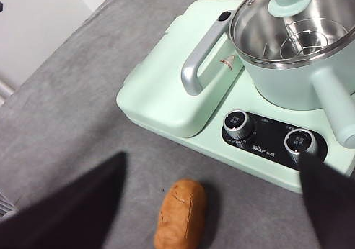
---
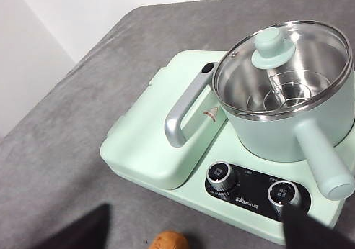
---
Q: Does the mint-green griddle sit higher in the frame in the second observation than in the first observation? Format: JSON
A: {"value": "no"}
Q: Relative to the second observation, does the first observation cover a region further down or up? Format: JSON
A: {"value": "down"}
